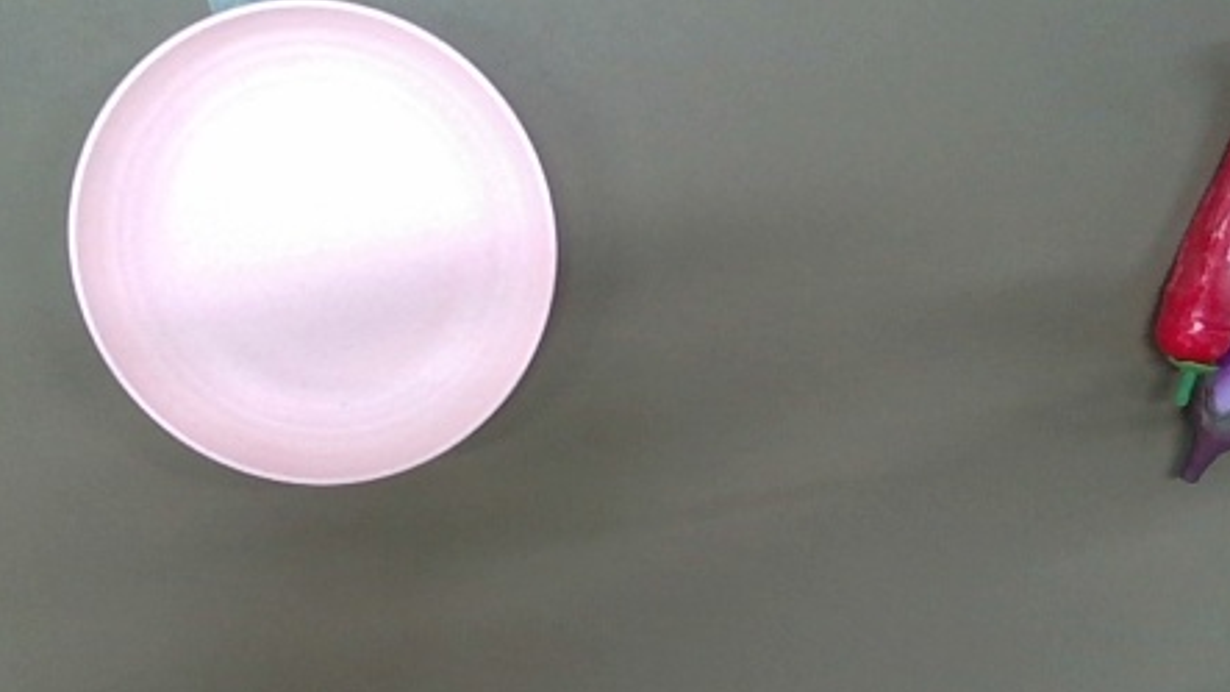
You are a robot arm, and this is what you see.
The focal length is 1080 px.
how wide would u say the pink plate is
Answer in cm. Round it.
20
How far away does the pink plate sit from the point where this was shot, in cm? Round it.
46
